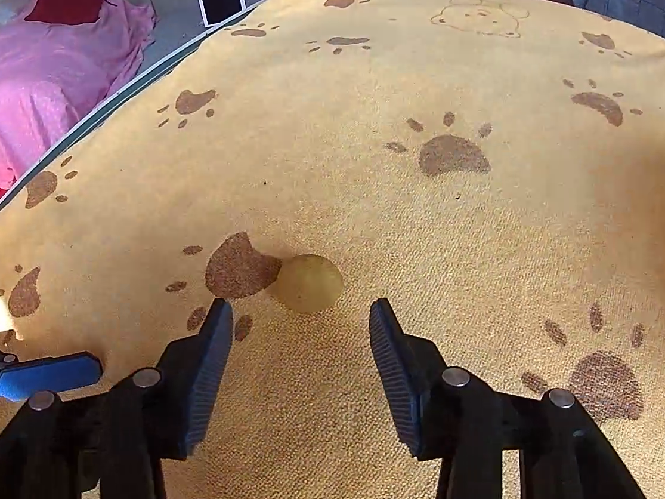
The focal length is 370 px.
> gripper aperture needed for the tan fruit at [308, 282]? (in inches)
Close to 1.3 in.
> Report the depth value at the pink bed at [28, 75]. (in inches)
About 37.3 in.
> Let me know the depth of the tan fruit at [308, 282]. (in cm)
15.9 cm or so.
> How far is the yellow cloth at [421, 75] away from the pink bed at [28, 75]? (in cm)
Best guess: 129.2 cm.
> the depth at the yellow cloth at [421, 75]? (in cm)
Depth: 26.5 cm.
